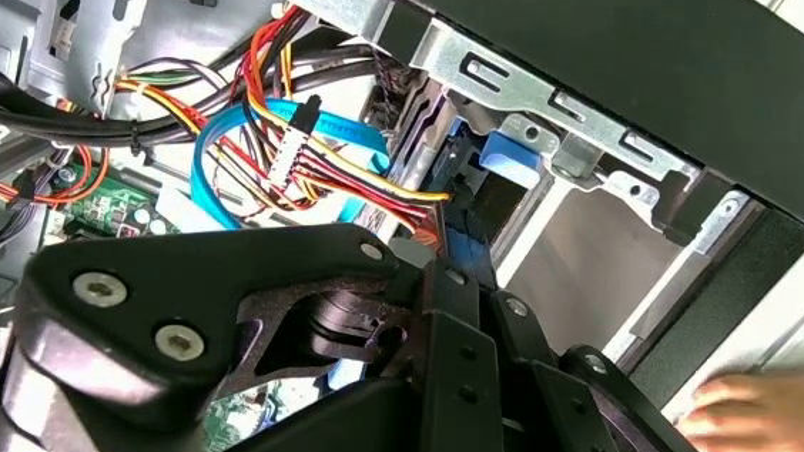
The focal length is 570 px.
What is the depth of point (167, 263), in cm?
8.3
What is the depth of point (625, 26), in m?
0.13
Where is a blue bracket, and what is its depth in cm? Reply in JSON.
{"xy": [502, 151], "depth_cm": 15.2}
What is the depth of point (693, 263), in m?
0.16
